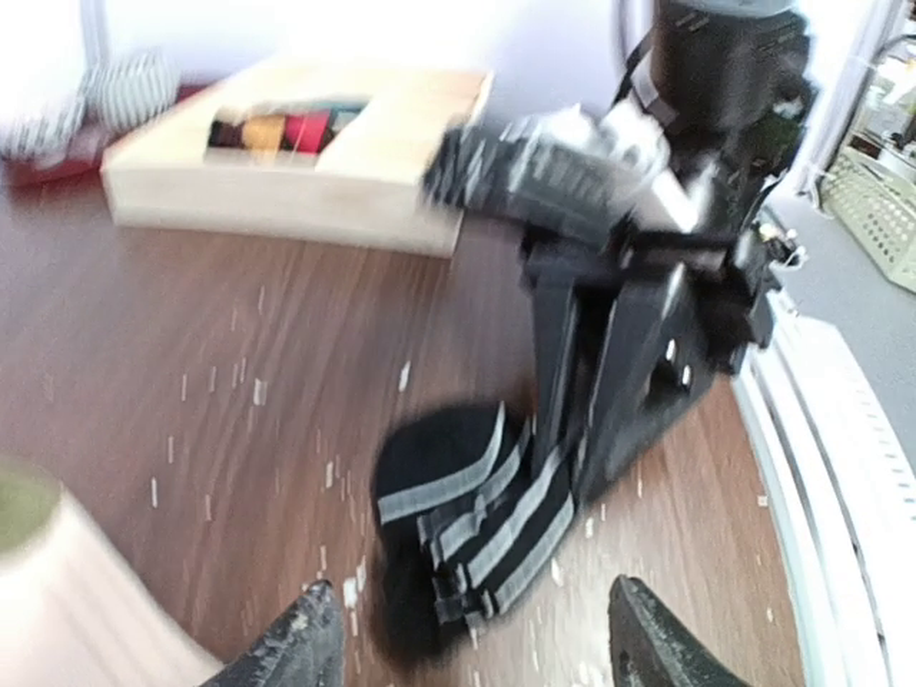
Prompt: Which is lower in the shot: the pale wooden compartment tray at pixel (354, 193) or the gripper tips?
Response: the gripper tips

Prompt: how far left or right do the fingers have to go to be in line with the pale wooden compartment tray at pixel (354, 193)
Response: 7.6 centimetres left

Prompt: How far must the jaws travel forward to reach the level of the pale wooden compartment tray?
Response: 22.9 centimetres

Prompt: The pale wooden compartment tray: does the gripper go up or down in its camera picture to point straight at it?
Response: up

